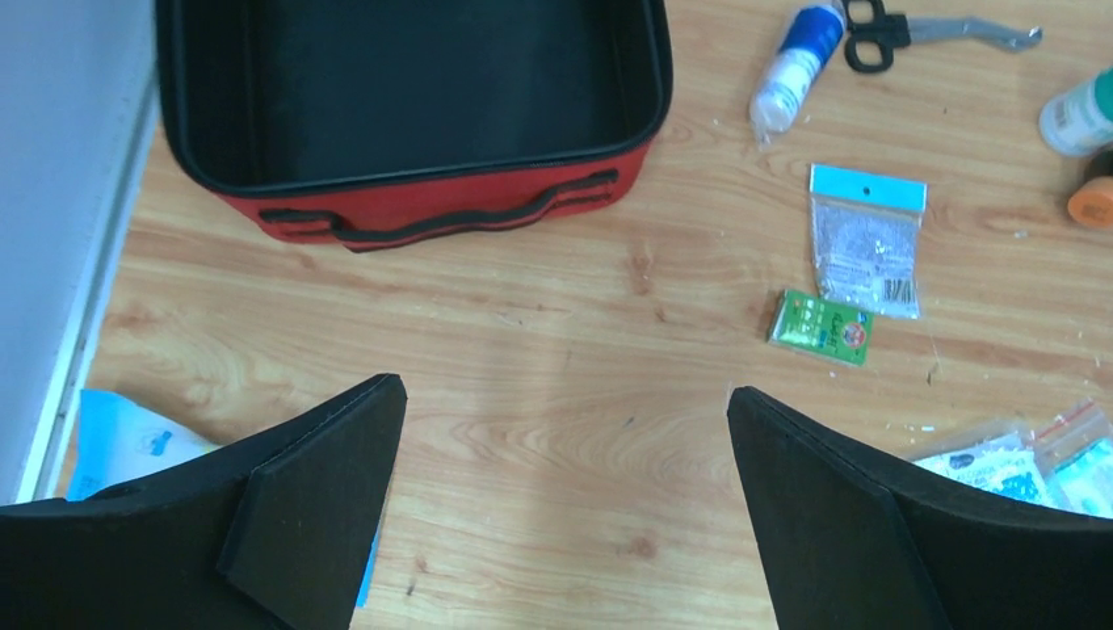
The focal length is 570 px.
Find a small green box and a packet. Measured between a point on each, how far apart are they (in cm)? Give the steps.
Small green box: pixel (820, 327), depth ≈ 34.5 cm
Packet: pixel (868, 206), depth ≈ 37.2 cm
Offset in the image plane ≈ 9.1 cm
Depth offset = 37.2 - 34.5 = 2.7 cm
Distance = √(offset in the image plane² + depth offset²) = √(9.1² + 2.7²) = 9.5 cm
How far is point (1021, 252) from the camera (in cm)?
38.0
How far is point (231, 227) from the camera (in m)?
0.353
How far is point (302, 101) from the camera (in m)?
0.361
